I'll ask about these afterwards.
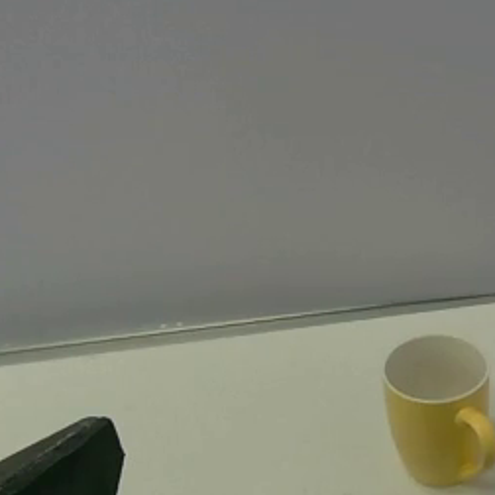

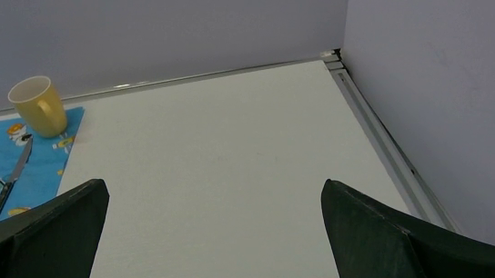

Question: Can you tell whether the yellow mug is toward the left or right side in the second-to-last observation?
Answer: right

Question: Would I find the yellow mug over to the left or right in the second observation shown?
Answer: left

